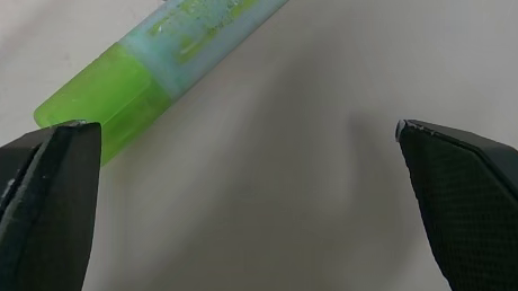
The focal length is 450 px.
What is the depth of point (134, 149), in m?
0.12
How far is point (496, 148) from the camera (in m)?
0.08
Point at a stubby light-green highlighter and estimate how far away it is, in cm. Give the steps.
Position in the image: (145, 71)
Endpoints: (163, 5), (213, 66)
Span in pixels = √((213 - 163)² + (66 - 5)²) = 79 px
Physical span ≈ 2.2 cm
Distance from the camera = focal length · physical span / span in pixels = 450 · 2.2 / 79 = 12.5 cm
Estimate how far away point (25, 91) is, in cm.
12.3
